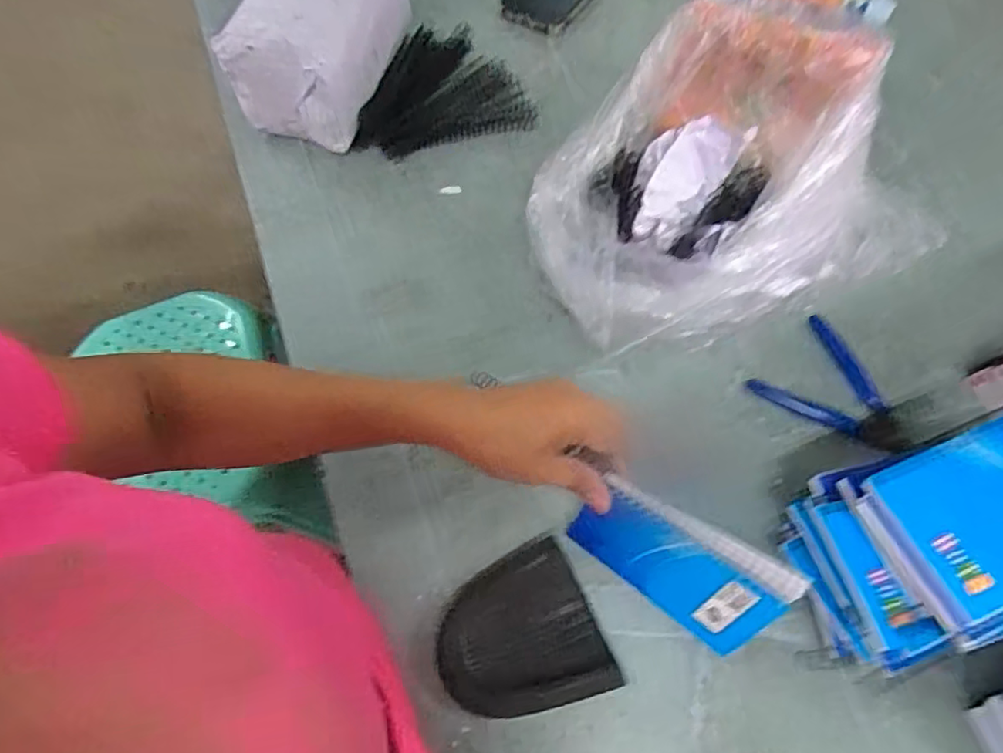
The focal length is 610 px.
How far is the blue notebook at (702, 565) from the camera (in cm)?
39.5
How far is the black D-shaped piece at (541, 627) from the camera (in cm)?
40.0
